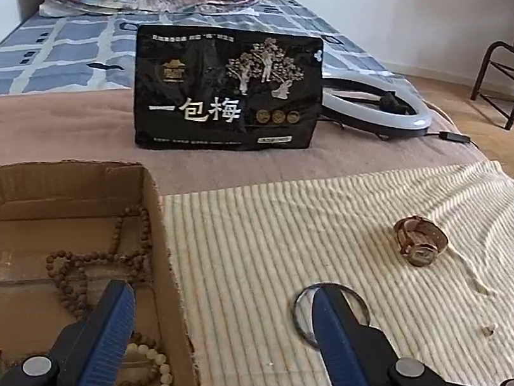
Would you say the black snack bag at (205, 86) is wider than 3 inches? Yes.
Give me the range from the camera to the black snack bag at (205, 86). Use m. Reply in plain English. From where the picture was taken, the black snack bag at (205, 86) is about 0.462 metres away.
